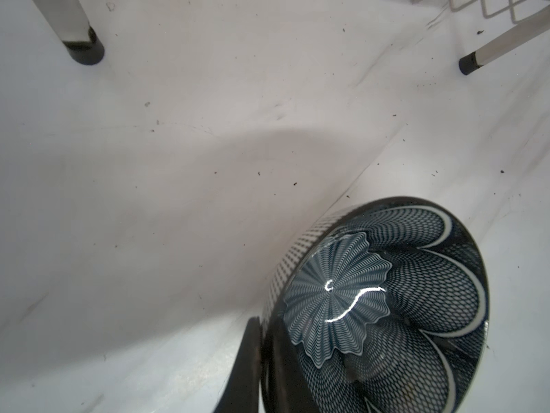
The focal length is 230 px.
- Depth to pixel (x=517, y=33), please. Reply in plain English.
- The distance between the lens and pixel (x=517, y=33) is 19 cm.
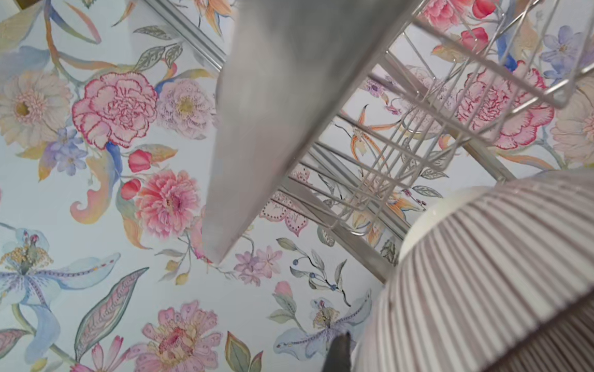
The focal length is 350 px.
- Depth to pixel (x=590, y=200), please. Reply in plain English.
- The distance between the lens and pixel (x=590, y=200) is 5 cm.
